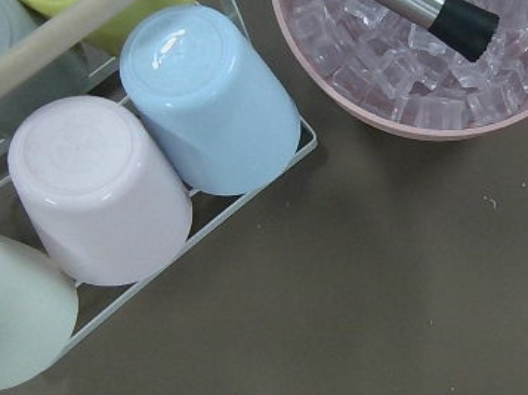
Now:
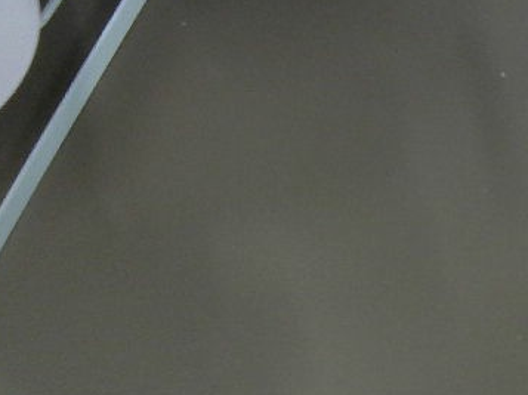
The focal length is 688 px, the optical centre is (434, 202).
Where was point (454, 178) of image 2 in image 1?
[379, 374]
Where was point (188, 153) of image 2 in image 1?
[230, 303]
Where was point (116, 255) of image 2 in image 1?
[163, 349]
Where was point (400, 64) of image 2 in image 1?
[373, 294]
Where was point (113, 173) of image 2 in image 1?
[182, 300]
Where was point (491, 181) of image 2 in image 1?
[401, 384]
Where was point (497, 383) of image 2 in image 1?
out of view
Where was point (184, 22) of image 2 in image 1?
[258, 226]
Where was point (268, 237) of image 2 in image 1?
[255, 370]
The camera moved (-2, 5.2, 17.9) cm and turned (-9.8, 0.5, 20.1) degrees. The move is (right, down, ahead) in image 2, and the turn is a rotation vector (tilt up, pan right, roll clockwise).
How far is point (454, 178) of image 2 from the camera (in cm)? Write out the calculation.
Match in image 1: (379, 374)
Lens distortion: small
Without the rotation = (379, 374) rotated by (9.8, -0.5, -20.1) degrees = (415, 264)
Shift in y = 264 − 178 = 86 px
Pixels from centre = 264 − 202 = 62 px
Depth = (focal length × move down − pixels from centre × move ahead) ÷ shift = (688 × 5.2 − 62 × 17.9) ÷ 86 = (3577.6 − 1109.8) ÷ 86 = 2467.8 ÷ 86 = 28.7 cm
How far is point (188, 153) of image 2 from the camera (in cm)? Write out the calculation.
Match in image 1: (230, 303)
Lens distortion: small
Without the rotation = (230, 303) rotated by (9.8, -0.5, -20.1) degrees = (254, 251)
Shift in y = 251 − 153 = 98 px
Pixels from centre = 251 − 202 = 49 px
Depth = (focal length × move down − pixels from centre × move ahead) ÷ shift = (688 × 5.2 − 49 × 17.9) ÷ 98 = (3577.6 − 877.1) ÷ 98 = 2700.5 ÷ 98 = 27.6 cm
